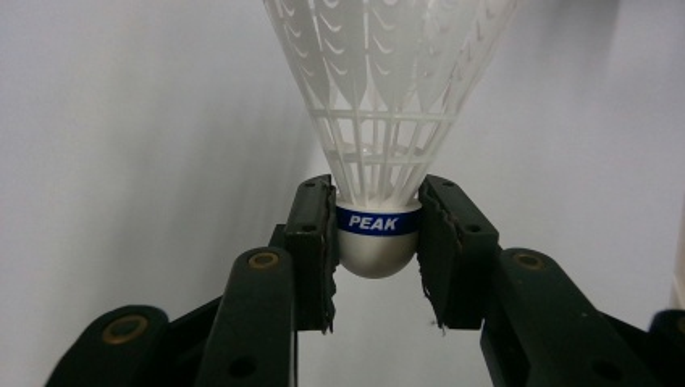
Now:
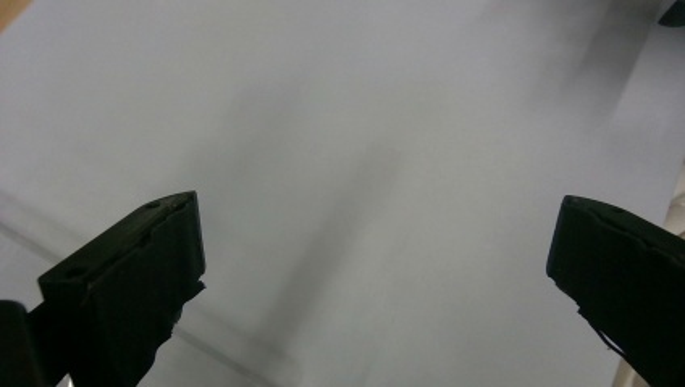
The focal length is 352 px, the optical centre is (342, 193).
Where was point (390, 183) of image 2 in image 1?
hidden
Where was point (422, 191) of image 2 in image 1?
hidden
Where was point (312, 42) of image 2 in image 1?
[212, 93]
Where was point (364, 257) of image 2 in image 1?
[369, 353]
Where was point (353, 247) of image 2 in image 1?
[353, 346]
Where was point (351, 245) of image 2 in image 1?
[350, 345]
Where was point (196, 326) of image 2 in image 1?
out of view
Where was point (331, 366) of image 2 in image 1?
out of view
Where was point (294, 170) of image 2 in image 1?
hidden
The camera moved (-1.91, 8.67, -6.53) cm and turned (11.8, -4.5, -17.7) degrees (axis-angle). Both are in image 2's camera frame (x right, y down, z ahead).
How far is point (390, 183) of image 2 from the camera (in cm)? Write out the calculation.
Match in image 1: hidden, so can't triangulate
Depth ≈ 25.2 cm
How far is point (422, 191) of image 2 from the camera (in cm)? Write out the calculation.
Match in image 1: hidden, so can't triangulate
Depth ≈ 25.3 cm
